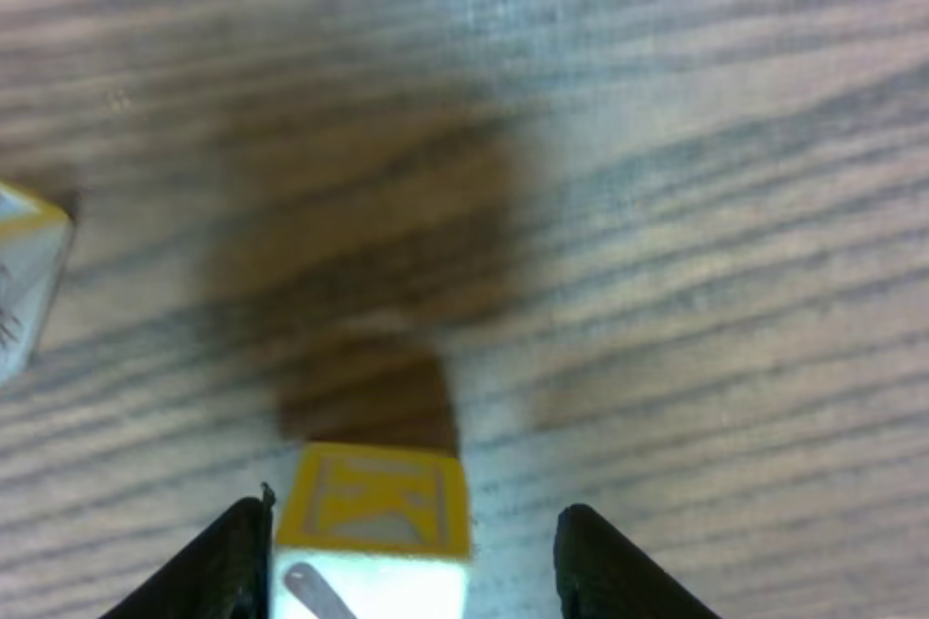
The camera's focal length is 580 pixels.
[request] Let me know the depth of the bird cube at column 373, row 535. Give it in centimetres. Reply in plain English.
[reply] The camera's distance to the bird cube at column 373, row 535 comes out to 8.4 centimeters.
